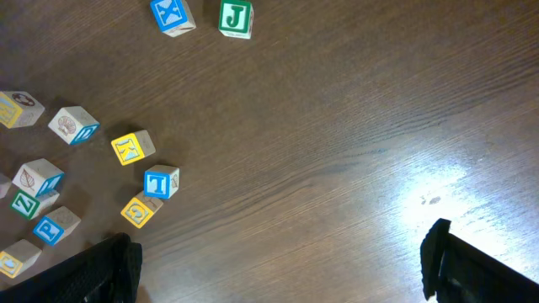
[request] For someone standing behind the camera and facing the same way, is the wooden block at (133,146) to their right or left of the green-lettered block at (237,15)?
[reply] left
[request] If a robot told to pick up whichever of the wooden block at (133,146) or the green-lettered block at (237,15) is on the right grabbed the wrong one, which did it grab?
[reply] the wooden block
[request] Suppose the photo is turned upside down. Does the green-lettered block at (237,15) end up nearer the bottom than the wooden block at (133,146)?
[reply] yes
